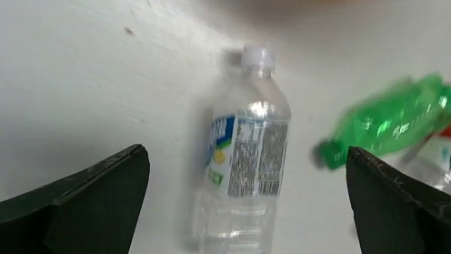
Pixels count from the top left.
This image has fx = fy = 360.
Input: Going straight to the white cap @ (254, 55) from the green bottle @ (397, 118), does the wrist move toward the image's right or left side?
Output: left
Input: A guess about which side of the white cap @ (254, 55) the green bottle @ (397, 118) is on turned out incorrect. Which side was guessed, left or right?
Output: left
Input: If the gripper ignored the item closer to the image's bottom edge, which of the white cap @ (254, 55) or the green bottle @ (397, 118) would it pick?
Output: the white cap
